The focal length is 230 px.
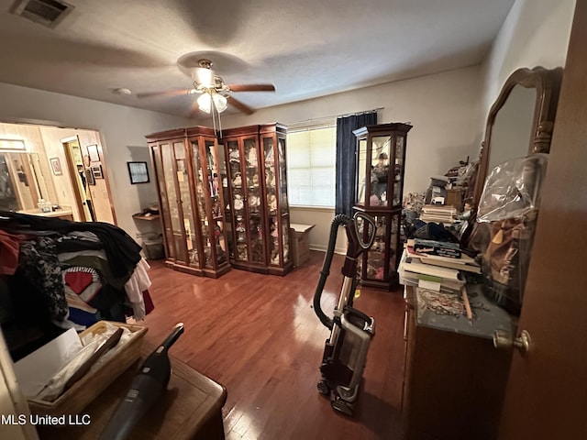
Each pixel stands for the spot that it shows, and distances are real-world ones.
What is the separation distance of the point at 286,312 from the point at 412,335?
1547 millimetres

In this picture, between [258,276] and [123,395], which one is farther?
[258,276]

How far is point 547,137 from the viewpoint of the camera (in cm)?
103

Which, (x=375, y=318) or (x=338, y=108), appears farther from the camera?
(x=338, y=108)

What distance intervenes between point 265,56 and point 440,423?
297 centimetres

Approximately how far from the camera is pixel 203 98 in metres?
2.32

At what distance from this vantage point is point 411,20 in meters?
1.82

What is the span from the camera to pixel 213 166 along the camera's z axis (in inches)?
127

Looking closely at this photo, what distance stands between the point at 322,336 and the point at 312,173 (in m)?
2.75

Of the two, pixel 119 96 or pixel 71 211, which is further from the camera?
pixel 71 211

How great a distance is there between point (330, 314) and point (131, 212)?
3648mm

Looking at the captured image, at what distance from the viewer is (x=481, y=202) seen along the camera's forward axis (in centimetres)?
118

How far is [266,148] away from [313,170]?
1184 mm

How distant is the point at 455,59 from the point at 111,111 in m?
4.66

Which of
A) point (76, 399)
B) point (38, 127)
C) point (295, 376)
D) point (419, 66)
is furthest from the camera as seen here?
point (38, 127)

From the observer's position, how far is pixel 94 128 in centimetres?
337

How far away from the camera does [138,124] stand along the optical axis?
3.93 meters

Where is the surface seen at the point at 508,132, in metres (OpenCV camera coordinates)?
(1.41, -0.57, 1.52)

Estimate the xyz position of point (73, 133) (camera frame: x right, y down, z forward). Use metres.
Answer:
(-3.65, -1.44, 3.85)

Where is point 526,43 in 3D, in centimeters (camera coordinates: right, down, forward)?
(147, -111, 146)

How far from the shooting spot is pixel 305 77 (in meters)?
2.84

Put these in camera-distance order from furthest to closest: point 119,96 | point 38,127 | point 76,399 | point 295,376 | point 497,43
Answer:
point 38,127, point 119,96, point 497,43, point 295,376, point 76,399

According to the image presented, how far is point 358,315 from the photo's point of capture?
4.77ft
